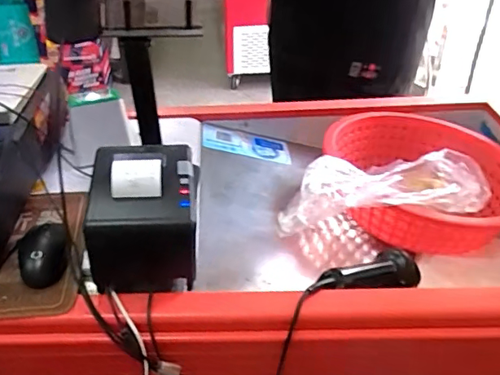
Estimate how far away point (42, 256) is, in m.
0.655
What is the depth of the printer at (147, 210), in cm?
64.0
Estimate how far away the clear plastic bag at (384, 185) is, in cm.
74.0
